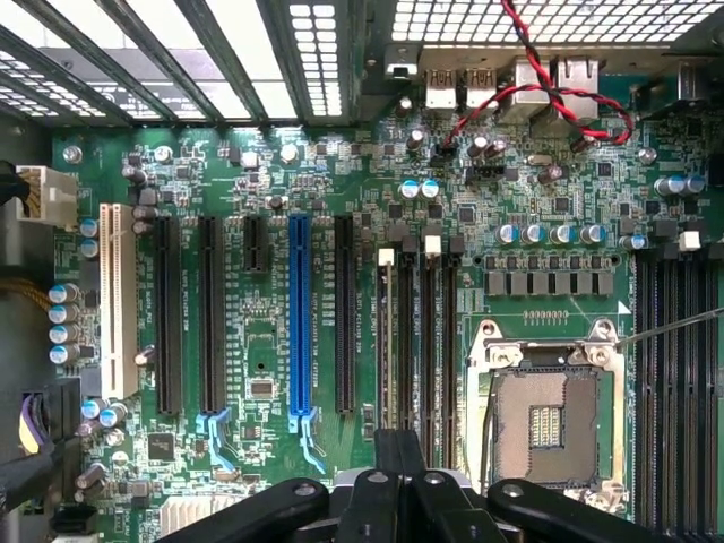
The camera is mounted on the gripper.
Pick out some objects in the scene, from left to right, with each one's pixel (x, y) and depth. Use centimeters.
1. blue and silver capacitor: [59, 313], 19.8 cm
2. blue and silver capacitor: [67, 292], 19.9 cm
3. blue and silver capacitor: [68, 333], 20.0 cm
4. blue and silver capacitor: [88, 227], 19.9 cm
5. blue and silver capacitor: [91, 408], 20.0 cm
6. blue and silver capacitor: [112, 415], 20.0 cm
7. white PCI slot: [118, 253], 19.2 cm
8. black PCIe slot: [167, 310], 20.4 cm
9. black PCIe slot: [210, 243], 19.9 cm
10. black RAM slot: [256, 243], 19.9 cm
11. blue PCIe slot: [299, 225], 20.1 cm
12. black PCIe slot: [345, 272], 20.0 cm
13. black PCIe slot: [428, 287], 20.8 cm
14. black PCIe slot: [450, 270], 20.7 cm
15. blue and silver capacitor: [506, 233], 20.3 cm
16. blue and silver capacitor: [534, 233], 20.3 cm
17. blue and silver capacitor: [561, 234], 20.4 cm
18. blue and silver capacitor: [591, 234], 20.4 cm
19. blue and silver capacitor: [673, 184], 20.4 cm

